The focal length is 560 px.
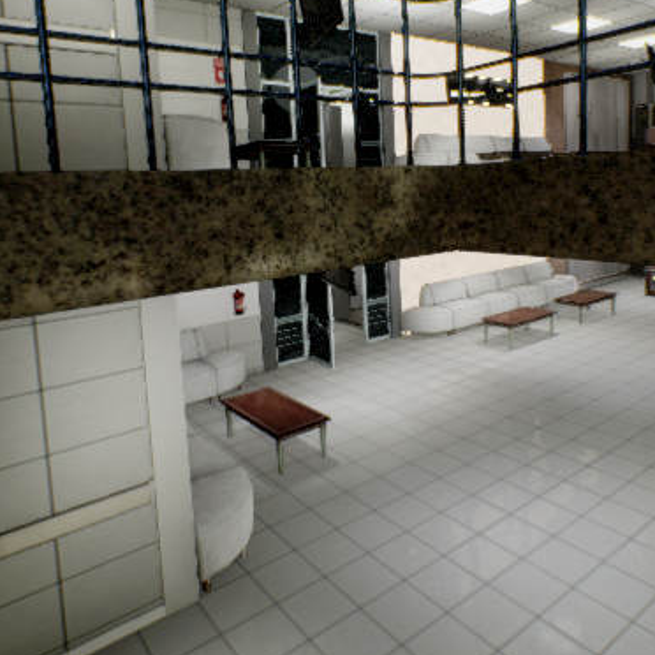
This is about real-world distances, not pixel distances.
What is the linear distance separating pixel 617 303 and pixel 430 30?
29.0ft

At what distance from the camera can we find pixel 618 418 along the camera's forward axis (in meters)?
8.19

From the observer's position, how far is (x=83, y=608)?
4.75 metres

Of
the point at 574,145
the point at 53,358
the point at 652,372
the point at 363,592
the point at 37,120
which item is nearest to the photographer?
the point at 37,120

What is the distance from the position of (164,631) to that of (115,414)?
1806 mm

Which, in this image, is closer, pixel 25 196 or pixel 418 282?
pixel 25 196

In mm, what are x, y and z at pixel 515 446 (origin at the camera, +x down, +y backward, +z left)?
(1472, -7586, -2464)

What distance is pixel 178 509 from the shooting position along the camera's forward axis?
5.03m

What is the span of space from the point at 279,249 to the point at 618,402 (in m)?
8.63

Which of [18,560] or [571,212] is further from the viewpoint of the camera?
[18,560]

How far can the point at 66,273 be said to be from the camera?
1.24 metres

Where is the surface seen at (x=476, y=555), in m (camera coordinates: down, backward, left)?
(2.05, -5.57, -1.40)

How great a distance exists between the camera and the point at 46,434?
4.33 meters

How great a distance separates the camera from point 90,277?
128 cm

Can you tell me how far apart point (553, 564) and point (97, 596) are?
3.85 meters

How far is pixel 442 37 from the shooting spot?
1197 cm

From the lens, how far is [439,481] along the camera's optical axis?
271 inches

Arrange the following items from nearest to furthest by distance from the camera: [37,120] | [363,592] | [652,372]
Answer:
[37,120] → [363,592] → [652,372]

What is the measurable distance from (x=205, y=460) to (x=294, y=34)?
17.5ft

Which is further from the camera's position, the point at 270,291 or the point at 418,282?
the point at 418,282

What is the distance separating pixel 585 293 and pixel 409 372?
6.25 metres

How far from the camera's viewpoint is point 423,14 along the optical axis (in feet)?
33.6

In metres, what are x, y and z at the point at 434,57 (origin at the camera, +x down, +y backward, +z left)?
(-6.41, -12.35, -2.52)
